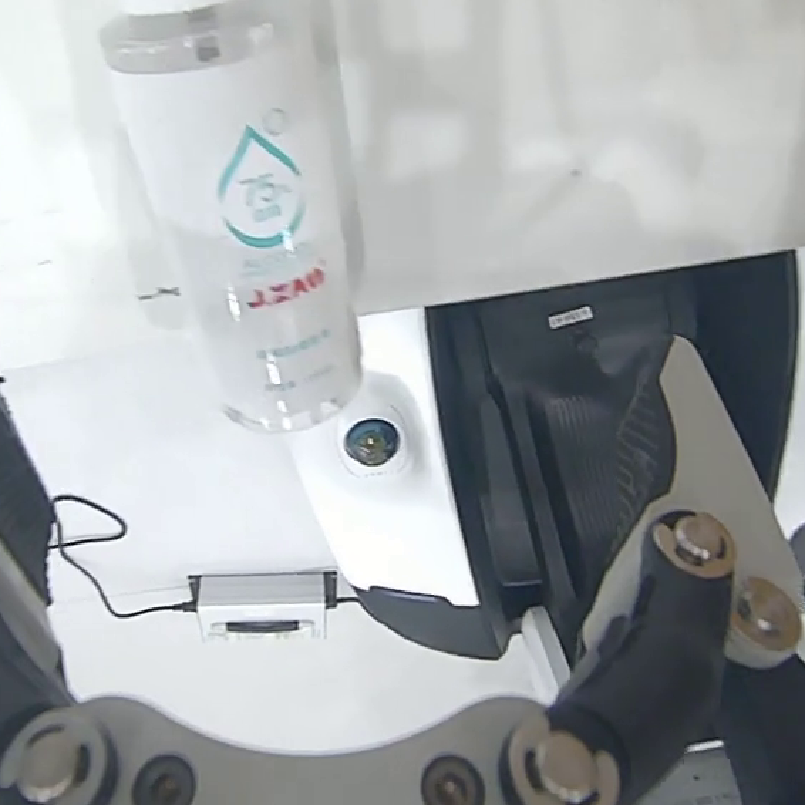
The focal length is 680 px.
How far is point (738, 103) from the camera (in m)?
0.158
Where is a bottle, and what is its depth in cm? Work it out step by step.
Position in the image: (212, 56)
Edges: (110, 70), (310, 24)
Span in the image = sqrt((310 - 110)**2 + (70 - 24)**2) = 205 px
Actual span ~ 3.6 cm
Distance from the camera = focal length * actual span / span in the image = 680 * 3.6 / 205 = 11.9 cm
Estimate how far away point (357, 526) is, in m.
0.668
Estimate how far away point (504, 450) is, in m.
0.699
